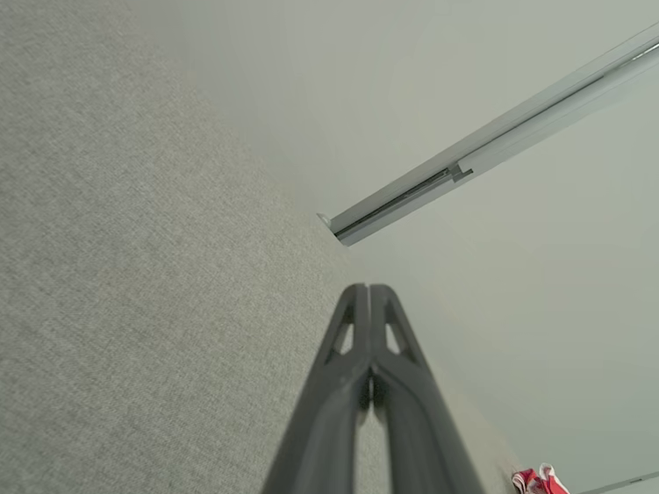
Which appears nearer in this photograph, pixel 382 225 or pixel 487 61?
pixel 487 61

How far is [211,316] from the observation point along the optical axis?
0.245 meters

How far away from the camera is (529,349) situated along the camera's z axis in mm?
909

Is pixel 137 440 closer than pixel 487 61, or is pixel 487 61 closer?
pixel 137 440

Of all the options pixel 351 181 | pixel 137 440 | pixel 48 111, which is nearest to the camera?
pixel 137 440

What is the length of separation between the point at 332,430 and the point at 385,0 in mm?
689

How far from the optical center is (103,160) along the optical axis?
0.804ft

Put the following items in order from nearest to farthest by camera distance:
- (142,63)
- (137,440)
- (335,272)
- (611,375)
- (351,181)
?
(137,440), (142,63), (335,272), (351,181), (611,375)

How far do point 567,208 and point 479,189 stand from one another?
16.6 cm

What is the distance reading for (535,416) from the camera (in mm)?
1015

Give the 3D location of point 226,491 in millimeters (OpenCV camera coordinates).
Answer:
(-47, 113, 197)

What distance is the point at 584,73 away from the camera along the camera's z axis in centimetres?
63.4

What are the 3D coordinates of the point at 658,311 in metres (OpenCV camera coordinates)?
(0.685, 0.133, 0.813)

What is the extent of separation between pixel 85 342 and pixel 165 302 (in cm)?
4.7

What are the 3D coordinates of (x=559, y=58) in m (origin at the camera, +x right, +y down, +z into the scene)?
(0.352, -0.291, 0.632)

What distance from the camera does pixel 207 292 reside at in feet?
0.832

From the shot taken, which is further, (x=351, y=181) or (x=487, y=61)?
(x=351, y=181)

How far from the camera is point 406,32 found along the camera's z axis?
64.9 centimetres

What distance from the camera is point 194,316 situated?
0.773 ft

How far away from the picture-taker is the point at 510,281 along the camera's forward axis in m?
0.829

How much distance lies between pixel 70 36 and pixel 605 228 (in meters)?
0.818

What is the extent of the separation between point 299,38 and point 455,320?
612mm

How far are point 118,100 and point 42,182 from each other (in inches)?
3.83
